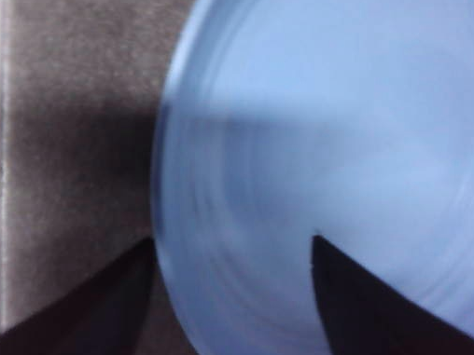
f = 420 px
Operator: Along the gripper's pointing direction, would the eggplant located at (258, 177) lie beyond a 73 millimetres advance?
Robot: Not found.
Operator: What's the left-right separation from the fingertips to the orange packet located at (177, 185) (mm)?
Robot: Not in frame.
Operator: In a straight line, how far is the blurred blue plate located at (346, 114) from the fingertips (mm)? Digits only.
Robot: 62
